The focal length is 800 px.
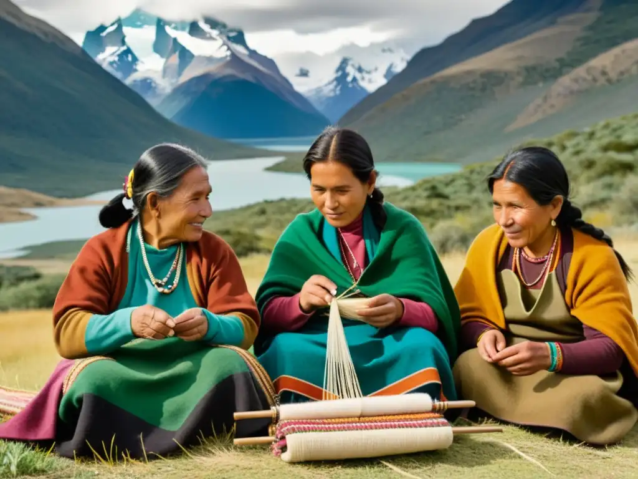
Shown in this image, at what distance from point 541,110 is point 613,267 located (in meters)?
10.9

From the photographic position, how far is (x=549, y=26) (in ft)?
53.0

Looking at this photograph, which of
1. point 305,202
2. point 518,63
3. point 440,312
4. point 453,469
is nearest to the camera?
point 453,469

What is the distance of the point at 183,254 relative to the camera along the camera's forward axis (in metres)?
4.00

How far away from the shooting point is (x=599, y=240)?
4.23m

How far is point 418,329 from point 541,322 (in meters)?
0.66

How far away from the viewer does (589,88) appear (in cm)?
1477

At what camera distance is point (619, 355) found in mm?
4043

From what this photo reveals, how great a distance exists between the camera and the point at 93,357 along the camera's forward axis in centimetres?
379

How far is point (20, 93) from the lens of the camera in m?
11.8

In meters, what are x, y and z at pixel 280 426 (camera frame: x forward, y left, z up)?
(3.57, 0.17, -0.83)

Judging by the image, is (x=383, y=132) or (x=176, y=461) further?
(x=383, y=132)

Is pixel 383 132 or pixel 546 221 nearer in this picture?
pixel 546 221

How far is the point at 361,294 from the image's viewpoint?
4234mm

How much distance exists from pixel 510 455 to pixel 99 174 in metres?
8.14

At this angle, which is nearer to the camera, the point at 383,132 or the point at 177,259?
the point at 177,259

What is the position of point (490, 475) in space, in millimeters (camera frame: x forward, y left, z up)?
(3492, -746, -1025)

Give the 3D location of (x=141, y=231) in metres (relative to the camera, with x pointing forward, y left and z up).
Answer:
(4.00, 0.89, 0.04)

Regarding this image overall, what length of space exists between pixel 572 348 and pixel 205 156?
82.2 inches

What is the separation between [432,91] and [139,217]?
1206 centimetres

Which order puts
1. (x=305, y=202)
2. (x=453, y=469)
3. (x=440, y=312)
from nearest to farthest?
(x=453, y=469) → (x=440, y=312) → (x=305, y=202)

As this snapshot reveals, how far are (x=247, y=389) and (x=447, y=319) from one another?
3.86 feet

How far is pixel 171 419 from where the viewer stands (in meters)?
3.71
